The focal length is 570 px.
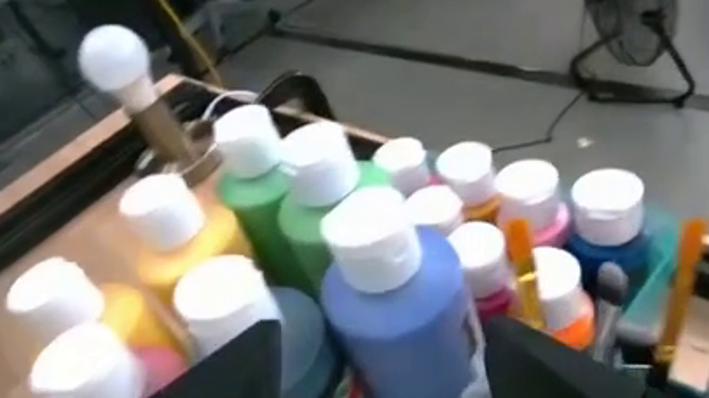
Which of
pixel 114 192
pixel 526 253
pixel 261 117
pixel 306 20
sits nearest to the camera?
pixel 526 253

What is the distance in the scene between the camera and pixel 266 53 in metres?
2.895

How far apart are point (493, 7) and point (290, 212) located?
247.9 cm

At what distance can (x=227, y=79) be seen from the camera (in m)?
2.809

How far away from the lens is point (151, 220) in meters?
0.228

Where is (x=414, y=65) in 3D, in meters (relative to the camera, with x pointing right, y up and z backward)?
(0.240, 0.534, -2.331)

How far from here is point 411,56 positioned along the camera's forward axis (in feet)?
7.877

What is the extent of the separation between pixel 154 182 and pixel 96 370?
0.304 feet

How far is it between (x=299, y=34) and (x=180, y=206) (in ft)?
9.287

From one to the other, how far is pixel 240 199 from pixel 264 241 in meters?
0.022

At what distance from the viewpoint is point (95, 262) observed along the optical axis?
510 millimetres

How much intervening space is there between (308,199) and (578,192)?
0.383ft

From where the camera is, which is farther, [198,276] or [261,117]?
[261,117]

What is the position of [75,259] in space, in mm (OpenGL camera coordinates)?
(-263, -57, -522)

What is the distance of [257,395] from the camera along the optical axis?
0.083 metres

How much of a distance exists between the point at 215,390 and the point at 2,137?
3.624 meters

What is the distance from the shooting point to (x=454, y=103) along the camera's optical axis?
6.664ft

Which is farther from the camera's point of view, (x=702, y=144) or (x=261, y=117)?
(x=702, y=144)

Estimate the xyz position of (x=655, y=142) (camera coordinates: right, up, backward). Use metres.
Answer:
(0.831, 0.155, -1.596)

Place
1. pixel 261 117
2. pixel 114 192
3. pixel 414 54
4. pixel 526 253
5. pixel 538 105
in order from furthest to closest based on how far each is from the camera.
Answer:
pixel 414 54 > pixel 538 105 > pixel 114 192 > pixel 261 117 > pixel 526 253

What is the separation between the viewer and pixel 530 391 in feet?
0.280

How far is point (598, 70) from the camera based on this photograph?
6.199 ft

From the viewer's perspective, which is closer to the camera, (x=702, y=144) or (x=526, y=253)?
(x=526, y=253)
